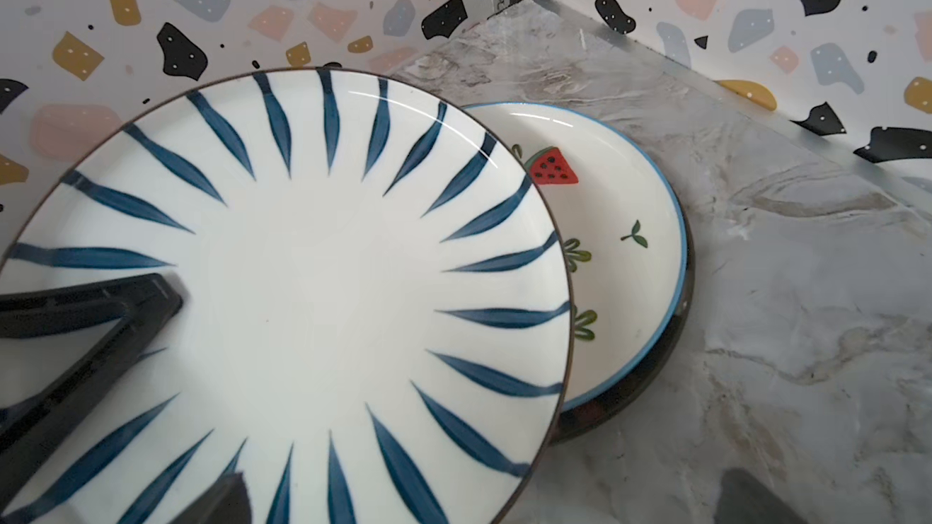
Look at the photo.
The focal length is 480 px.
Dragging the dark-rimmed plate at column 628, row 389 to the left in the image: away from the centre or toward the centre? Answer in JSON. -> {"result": "toward the centre"}
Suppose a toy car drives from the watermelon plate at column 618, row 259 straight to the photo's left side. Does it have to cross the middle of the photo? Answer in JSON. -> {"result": "yes"}
